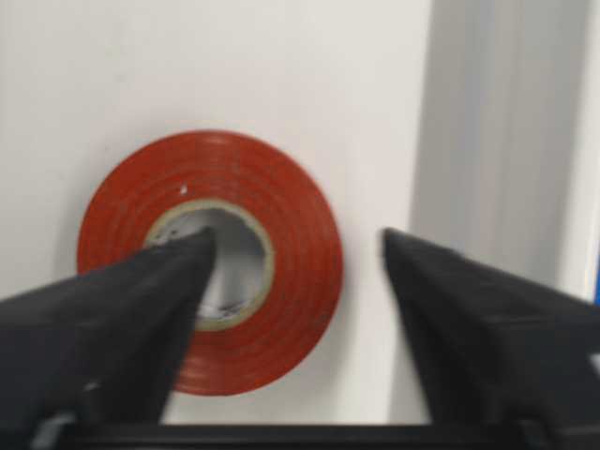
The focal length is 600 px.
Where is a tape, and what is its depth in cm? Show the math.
Location: (292, 300)
Edge pixels: (135, 152), (305, 357)
Apparent size = √((305 - 135)² + (357 - 152)²) = 266 px
Real size ≈ 7.3 cm
Distance = focal length · real size / apparent size = 600 · 7.3 / 266 = 16.5 cm
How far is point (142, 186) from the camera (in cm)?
16.2
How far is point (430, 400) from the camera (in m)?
0.12
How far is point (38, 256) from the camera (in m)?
0.19
